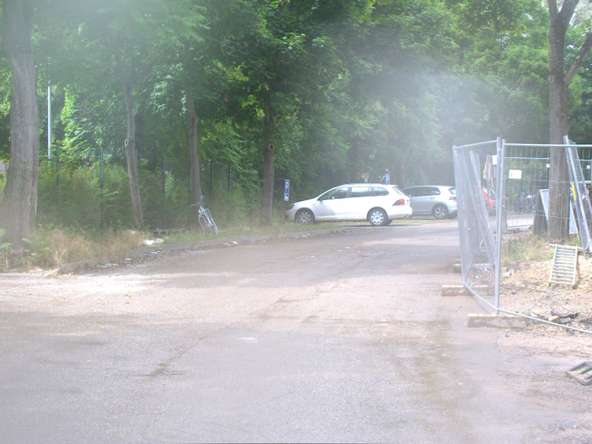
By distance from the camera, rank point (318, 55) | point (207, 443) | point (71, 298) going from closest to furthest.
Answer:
point (207, 443), point (71, 298), point (318, 55)

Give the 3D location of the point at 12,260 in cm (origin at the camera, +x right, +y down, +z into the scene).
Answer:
(-457, 62, 2032)

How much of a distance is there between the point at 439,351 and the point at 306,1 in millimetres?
20910

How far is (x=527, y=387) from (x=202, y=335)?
4.20 metres

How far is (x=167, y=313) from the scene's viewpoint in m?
15.1

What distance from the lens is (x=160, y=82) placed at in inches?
1218

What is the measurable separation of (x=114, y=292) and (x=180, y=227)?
1538cm

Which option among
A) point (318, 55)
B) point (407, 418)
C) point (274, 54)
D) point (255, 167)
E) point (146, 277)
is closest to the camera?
point (407, 418)

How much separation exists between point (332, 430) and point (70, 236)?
14.1 m

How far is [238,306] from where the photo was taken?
16012mm

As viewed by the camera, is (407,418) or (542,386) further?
(542,386)

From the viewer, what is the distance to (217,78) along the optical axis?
3015cm

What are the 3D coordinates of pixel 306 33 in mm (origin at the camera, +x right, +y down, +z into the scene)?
(268, -4550, 30831)

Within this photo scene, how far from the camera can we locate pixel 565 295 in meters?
16.5

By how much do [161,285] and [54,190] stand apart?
5.57 m

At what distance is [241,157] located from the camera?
41869 millimetres

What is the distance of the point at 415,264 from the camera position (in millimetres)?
22290

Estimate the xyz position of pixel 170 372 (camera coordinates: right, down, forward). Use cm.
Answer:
(-102, 122, 1033)

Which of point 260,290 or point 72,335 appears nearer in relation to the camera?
point 72,335

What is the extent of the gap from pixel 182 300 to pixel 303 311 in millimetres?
1799

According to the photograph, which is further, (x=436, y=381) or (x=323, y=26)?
(x=323, y=26)

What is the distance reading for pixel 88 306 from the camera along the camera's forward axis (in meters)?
15.8

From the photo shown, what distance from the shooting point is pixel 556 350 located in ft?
38.8
